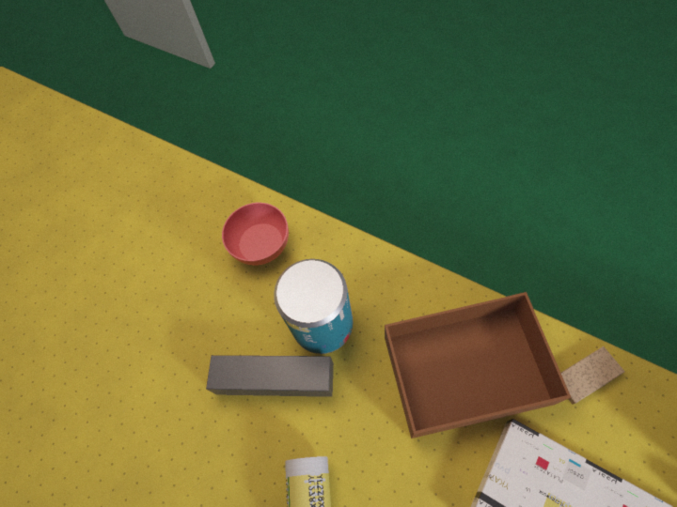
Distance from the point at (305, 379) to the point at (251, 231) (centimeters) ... 21.9
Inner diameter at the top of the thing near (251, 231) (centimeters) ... 8.0
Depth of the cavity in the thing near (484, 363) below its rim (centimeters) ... 4.6
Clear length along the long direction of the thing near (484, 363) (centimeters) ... 15.3
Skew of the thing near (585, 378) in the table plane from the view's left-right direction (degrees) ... 29
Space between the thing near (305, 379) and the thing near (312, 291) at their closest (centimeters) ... 1.1
